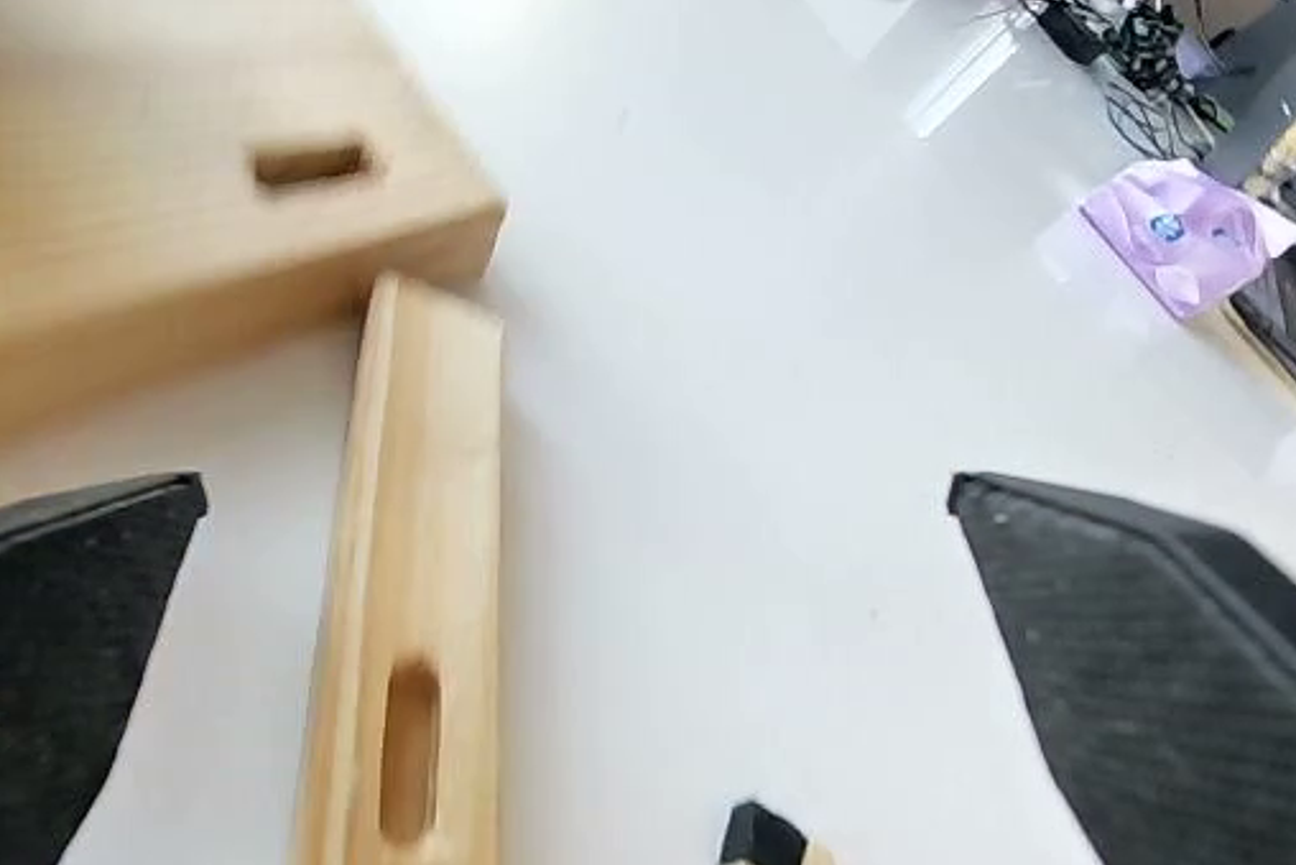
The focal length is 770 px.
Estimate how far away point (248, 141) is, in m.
0.183
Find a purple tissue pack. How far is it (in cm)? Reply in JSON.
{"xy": [1192, 236], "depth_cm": 55.6}
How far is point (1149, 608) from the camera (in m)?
0.063
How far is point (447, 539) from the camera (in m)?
0.160
